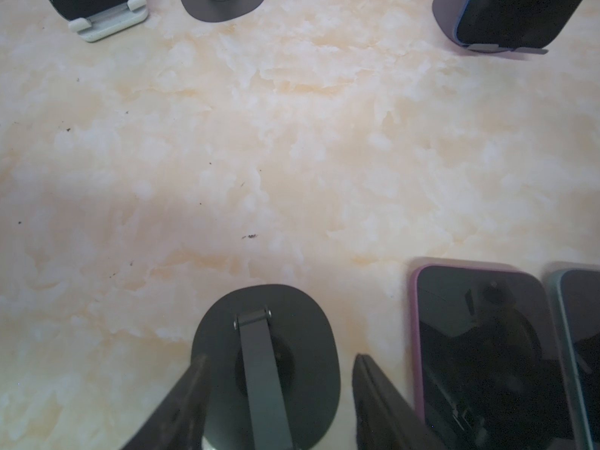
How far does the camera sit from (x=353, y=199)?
0.577 ft

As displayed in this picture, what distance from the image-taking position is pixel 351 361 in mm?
145

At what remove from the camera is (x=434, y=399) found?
13.4cm

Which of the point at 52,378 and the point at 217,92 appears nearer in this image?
the point at 52,378

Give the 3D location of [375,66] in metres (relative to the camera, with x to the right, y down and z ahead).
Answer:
(0.061, -0.122, 0.214)

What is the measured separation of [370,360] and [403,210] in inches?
4.27

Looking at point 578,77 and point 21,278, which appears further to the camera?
point 578,77

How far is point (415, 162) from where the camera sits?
0.612ft

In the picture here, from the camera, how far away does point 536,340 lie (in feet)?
0.470

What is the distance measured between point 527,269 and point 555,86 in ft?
0.475

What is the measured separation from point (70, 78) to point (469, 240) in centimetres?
33.1

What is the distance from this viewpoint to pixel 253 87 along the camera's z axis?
0.204m

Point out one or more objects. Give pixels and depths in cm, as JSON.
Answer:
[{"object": "empty stand", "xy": [304, 312], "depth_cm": 14.9}]

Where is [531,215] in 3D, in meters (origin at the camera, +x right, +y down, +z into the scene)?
(0.149, -0.006, 0.177)

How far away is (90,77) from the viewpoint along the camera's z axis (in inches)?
8.01

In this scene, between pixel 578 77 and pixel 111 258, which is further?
pixel 578 77

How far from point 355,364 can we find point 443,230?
11.3 centimetres

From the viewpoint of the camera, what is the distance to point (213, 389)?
5.26 inches
